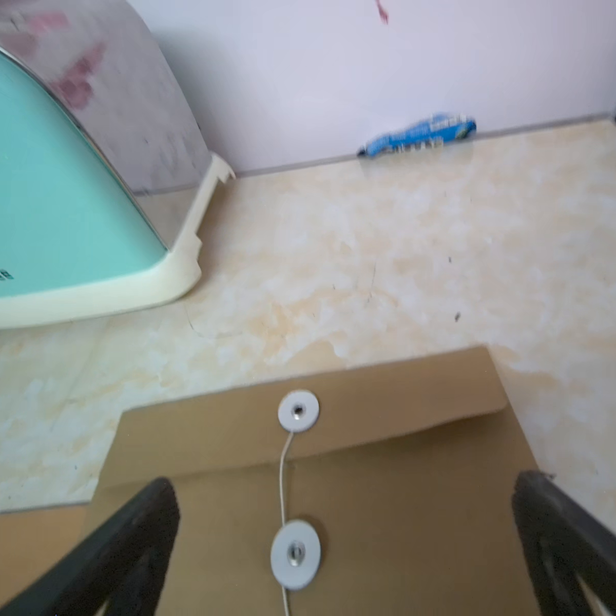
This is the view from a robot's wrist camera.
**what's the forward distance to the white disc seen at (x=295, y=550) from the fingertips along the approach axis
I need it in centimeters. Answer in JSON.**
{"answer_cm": 3.3}

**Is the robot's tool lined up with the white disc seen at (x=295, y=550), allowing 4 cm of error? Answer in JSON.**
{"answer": false}

